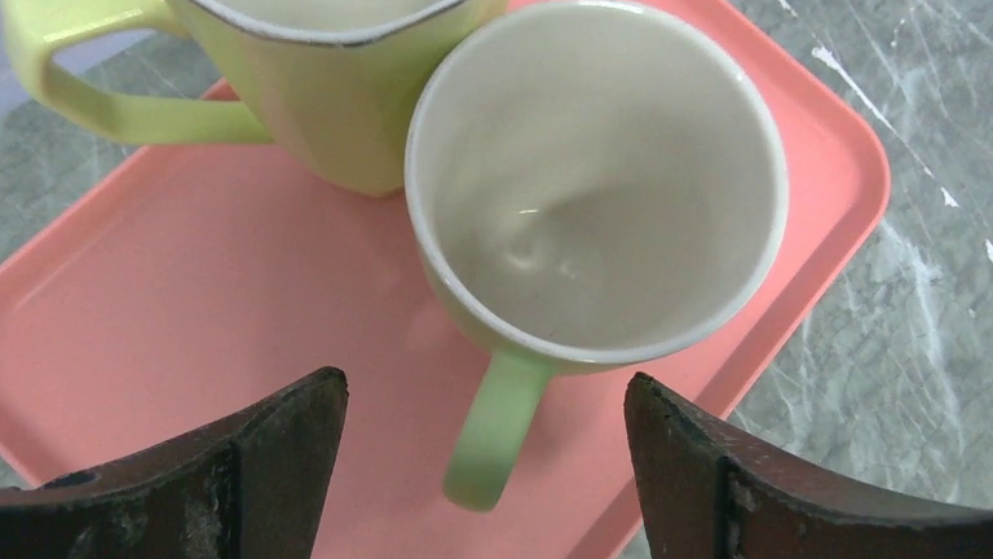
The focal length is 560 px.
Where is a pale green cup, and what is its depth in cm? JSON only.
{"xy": [596, 179], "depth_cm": 17.6}
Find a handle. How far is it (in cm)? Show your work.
Position in the image: (516, 377)
Edges: (465, 419), (521, 443)
Size in the image = sqrt((521 - 465)^2 + (443 - 419)^2) = 61 px
Physical size: about 1.3 cm
Distance from the camera = focal length * physical size / size in the image = 560 * 1.3 / 61 = 11.9 cm
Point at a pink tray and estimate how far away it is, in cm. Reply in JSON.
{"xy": [219, 277], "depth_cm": 20.3}
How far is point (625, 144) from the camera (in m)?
0.158
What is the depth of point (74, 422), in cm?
19.0
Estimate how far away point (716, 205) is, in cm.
13.7
